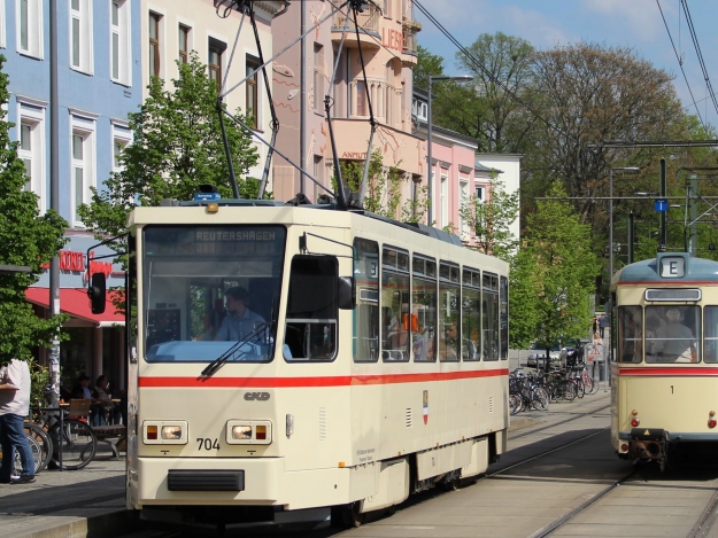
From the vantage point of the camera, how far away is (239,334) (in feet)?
46.7

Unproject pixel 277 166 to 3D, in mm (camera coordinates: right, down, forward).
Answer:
(-2353, -2962, 46204)

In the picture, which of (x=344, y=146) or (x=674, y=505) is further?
(x=344, y=146)

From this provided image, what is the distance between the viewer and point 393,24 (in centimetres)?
5233

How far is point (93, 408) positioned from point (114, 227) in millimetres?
3841

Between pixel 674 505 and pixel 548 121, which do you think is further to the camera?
pixel 548 121

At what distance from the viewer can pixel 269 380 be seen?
554 inches

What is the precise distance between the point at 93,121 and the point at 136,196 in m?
7.81

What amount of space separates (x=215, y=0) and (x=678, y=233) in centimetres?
3572

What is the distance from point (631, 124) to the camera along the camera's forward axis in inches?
2762

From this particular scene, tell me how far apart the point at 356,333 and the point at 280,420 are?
1250 millimetres

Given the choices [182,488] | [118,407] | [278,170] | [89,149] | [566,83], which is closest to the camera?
[182,488]

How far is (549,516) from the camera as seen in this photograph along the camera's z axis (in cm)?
1706

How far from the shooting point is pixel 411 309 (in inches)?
667

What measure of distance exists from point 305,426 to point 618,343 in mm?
8774

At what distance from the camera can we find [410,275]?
55.4 feet

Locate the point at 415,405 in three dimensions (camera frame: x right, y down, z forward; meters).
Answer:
(0.61, 1.47, 17.02)

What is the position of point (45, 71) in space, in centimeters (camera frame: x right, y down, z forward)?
(-630, -398, 3245)

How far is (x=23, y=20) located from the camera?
31.6 meters

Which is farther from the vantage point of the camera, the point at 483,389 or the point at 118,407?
the point at 118,407

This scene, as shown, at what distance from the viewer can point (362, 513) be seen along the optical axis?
1635 centimetres

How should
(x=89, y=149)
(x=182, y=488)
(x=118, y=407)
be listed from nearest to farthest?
(x=182, y=488), (x=118, y=407), (x=89, y=149)

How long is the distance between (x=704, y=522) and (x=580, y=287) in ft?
123
